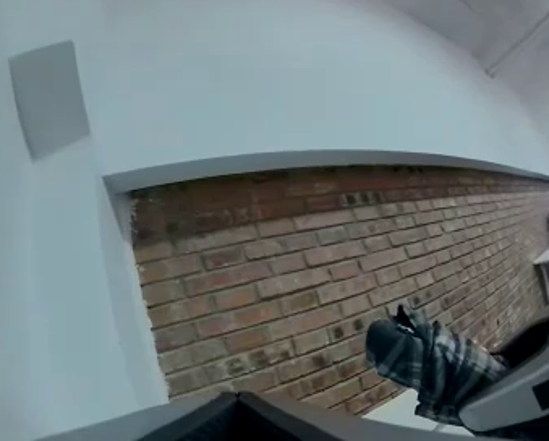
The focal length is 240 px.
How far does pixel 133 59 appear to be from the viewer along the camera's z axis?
2.144 feet

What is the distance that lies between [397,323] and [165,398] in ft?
1.861

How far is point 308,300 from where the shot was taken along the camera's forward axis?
0.694m

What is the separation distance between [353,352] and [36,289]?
830mm

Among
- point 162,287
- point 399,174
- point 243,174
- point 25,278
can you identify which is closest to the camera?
point 25,278

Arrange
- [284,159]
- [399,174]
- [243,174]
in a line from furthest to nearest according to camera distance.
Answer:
[399,174], [243,174], [284,159]

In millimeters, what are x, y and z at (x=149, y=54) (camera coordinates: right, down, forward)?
(-372, -555, 681)

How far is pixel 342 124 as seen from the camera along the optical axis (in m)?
0.812

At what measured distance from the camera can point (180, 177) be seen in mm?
632

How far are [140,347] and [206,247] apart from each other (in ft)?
1.050

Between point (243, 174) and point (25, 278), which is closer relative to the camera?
point (25, 278)

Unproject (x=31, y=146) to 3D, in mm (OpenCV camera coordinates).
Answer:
(-520, -198, 392)

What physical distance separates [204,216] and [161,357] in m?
0.409

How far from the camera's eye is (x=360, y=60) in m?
1.067

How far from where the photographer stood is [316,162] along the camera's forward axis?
2.638ft

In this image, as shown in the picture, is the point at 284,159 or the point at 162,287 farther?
the point at 284,159

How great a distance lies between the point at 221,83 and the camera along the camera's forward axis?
0.706 metres

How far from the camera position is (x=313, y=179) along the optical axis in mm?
881

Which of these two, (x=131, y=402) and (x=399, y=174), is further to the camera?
(x=399, y=174)

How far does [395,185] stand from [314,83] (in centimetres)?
52.1

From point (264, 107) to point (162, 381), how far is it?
2.643ft

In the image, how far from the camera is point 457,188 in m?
1.234

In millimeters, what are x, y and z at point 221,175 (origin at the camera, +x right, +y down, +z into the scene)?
(-164, -143, 764)
